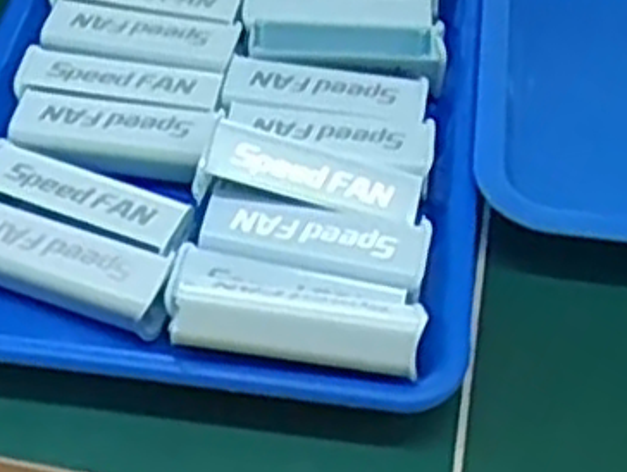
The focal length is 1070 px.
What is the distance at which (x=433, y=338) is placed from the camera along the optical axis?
1.498ft

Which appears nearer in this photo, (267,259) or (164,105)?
(267,259)

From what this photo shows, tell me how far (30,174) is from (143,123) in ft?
0.201

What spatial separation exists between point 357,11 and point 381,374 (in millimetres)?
225

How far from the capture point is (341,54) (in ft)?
1.789

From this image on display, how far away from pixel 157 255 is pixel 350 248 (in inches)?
3.31

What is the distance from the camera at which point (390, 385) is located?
432mm

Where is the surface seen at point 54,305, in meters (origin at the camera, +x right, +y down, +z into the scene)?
(-0.115, 0.031, 0.476)

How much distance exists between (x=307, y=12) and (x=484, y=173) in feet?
0.451

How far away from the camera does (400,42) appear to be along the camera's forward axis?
1.816ft

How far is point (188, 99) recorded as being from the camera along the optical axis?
20.99 inches

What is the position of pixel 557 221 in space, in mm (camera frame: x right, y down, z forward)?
(109, -7, 477)

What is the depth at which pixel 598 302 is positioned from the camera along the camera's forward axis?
49.3cm

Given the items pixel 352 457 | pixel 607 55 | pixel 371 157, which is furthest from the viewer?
pixel 607 55

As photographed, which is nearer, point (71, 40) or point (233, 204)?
point (233, 204)

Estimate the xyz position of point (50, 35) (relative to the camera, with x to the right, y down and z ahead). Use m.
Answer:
(-0.137, -0.104, 0.558)

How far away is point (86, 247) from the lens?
18.46 inches

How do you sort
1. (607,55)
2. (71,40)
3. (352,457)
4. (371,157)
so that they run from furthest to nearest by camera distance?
(607,55), (71,40), (371,157), (352,457)

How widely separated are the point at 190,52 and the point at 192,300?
0.565 ft

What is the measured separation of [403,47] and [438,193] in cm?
8.6

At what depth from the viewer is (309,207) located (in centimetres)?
47.7

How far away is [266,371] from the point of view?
43.4cm

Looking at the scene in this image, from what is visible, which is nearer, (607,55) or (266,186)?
(266,186)
